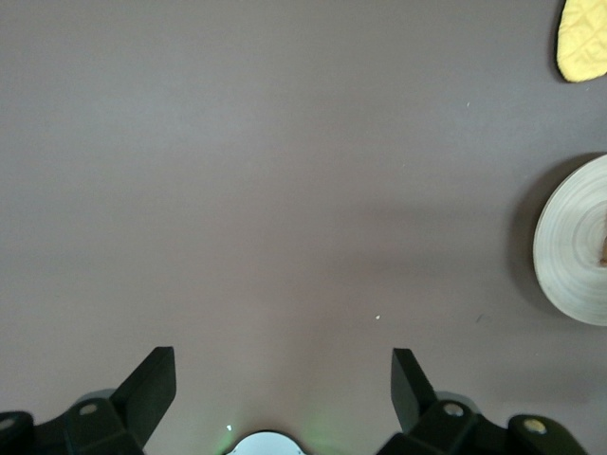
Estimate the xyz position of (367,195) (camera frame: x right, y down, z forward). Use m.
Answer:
(0.103, -0.061, 0.623)

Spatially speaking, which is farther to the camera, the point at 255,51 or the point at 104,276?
the point at 104,276

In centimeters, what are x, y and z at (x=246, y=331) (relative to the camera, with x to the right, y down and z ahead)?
(-11.0, 18.2, 67.0)

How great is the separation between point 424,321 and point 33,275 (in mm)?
704

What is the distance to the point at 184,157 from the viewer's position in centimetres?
60.6

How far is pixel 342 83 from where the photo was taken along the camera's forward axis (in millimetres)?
587

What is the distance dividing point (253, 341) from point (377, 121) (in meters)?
0.44

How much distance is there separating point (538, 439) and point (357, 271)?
1.837 feet

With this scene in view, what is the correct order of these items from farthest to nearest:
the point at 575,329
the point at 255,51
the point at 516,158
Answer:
the point at 575,329, the point at 516,158, the point at 255,51

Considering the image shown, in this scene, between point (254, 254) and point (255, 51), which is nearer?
point (255, 51)

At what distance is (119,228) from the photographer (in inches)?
24.77

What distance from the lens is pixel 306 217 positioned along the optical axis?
628mm

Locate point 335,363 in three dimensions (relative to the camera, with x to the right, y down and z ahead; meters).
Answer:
(0.054, 0.247, 0.686)

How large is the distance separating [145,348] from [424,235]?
545mm

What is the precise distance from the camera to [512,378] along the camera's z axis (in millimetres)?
698

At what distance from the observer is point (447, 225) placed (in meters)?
0.64

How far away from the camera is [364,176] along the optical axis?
616mm

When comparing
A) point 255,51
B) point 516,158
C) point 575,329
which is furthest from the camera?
point 575,329

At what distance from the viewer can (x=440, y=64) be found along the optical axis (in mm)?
584

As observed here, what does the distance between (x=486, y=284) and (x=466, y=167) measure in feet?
0.71

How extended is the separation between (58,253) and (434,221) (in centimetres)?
65.8

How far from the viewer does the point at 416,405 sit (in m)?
0.12

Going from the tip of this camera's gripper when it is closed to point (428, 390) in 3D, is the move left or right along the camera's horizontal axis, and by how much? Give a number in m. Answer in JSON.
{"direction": "right", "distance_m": 0.050}

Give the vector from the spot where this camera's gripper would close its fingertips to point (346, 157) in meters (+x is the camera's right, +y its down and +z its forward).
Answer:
(0.077, -0.185, 0.445)

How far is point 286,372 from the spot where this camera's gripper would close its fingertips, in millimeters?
562

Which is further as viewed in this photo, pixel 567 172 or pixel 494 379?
pixel 494 379

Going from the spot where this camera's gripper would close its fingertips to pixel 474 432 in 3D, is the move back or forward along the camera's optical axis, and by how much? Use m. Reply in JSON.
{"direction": "back", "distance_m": 0.066}
